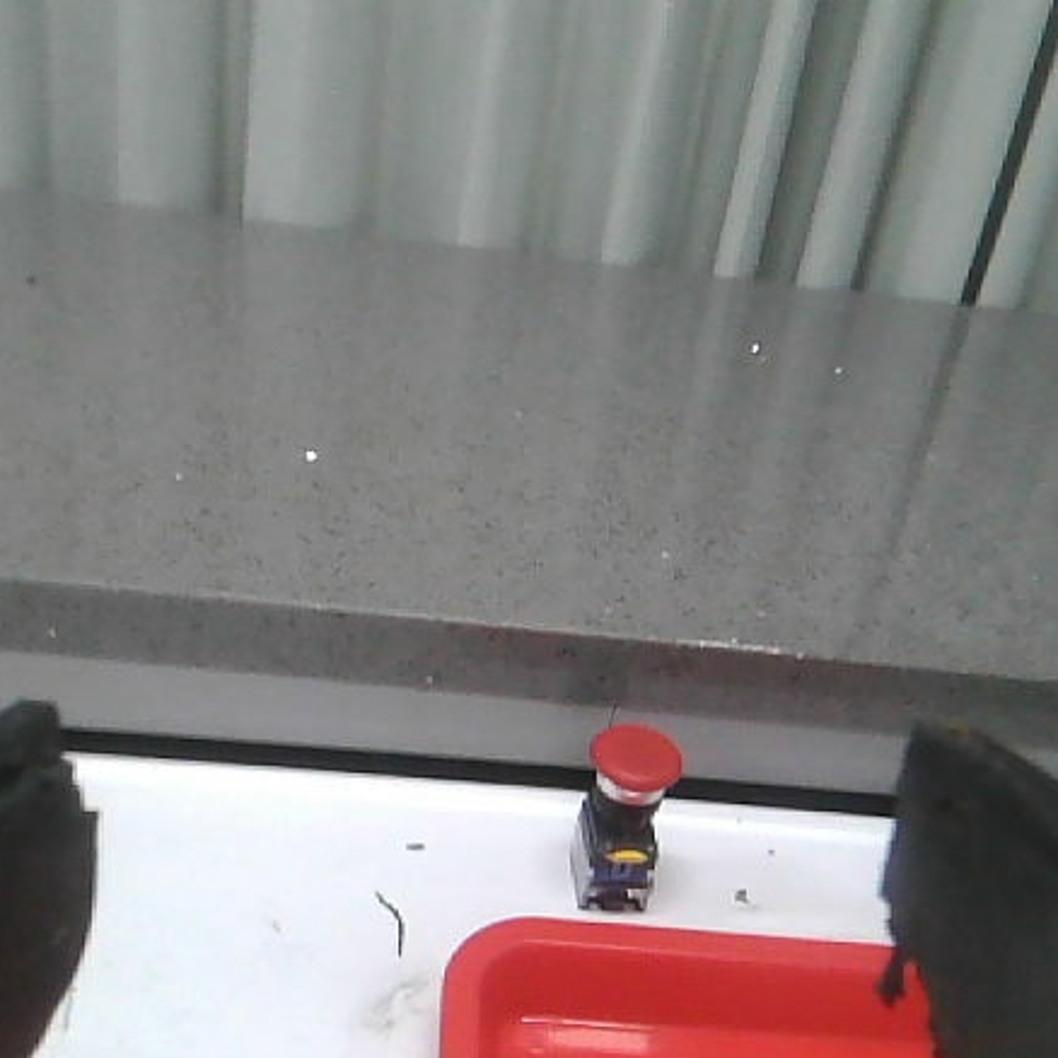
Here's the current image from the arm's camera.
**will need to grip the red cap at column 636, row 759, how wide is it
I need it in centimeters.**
3.8 centimeters

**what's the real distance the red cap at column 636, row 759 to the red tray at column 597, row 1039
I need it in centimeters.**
10.8 centimeters

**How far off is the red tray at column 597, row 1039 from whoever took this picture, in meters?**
0.456 meters

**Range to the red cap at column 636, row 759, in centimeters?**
49.3 centimeters

